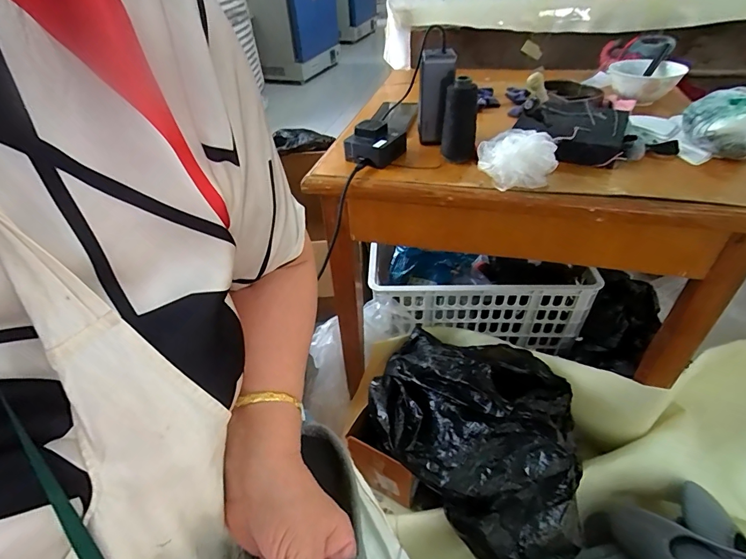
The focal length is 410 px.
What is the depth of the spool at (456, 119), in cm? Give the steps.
Edges: (461, 75), (457, 163)
Physical size ≈ 12.5 cm
Size in pixels = sqrt((461 - 457)^2 + (163 - 75)^2) = 88 px
Distance = focal length * physical size / size in pixels = 410 * 12.5 / 88 = 58.2 cm
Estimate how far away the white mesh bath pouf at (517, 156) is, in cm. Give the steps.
Edges: (477, 162), (558, 162)
Physical size ≈ 10.8 cm
Size in pixels = 558 - 477 = 81 px
Distance = focal length * physical size / size in pixels = 410 * 10.8 / 81 = 54.7 cm
